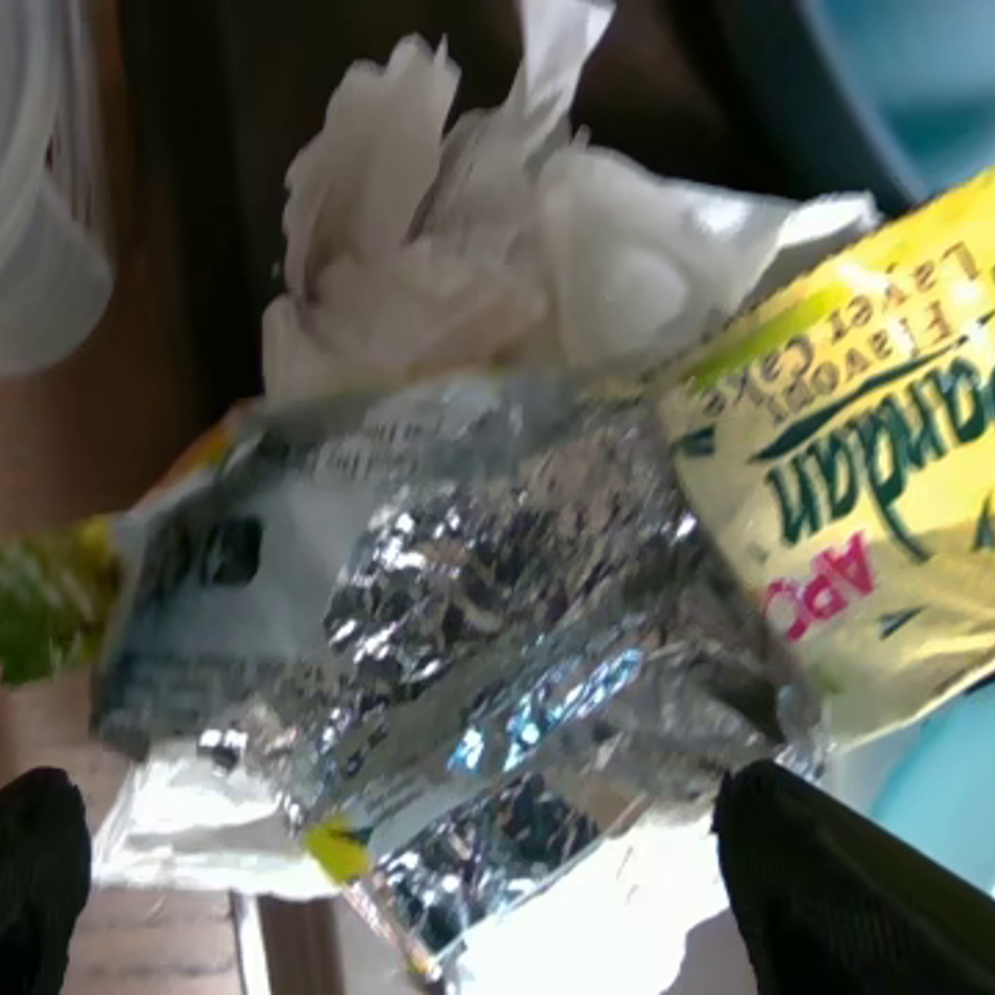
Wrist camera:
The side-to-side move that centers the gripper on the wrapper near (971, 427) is 7.1 centimetres right.
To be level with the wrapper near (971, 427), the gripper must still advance 3.1 centimetres.
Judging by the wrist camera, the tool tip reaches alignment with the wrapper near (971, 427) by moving up.
